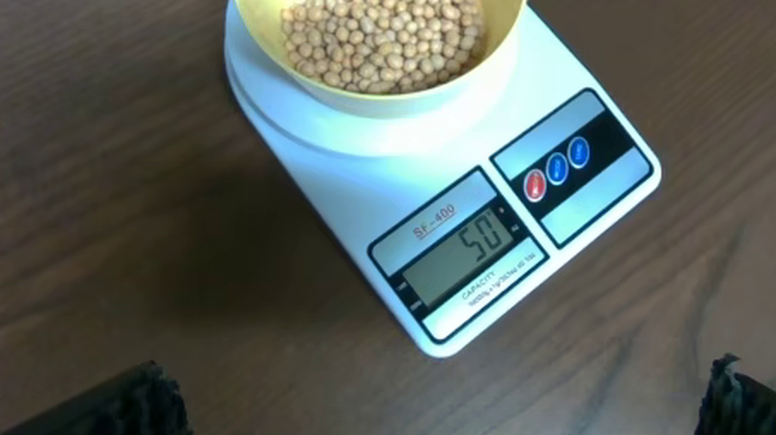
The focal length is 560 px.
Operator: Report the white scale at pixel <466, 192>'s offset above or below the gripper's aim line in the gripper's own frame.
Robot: Down 3.7 centimeters.
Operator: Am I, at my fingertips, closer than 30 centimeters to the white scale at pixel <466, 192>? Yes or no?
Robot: Yes.
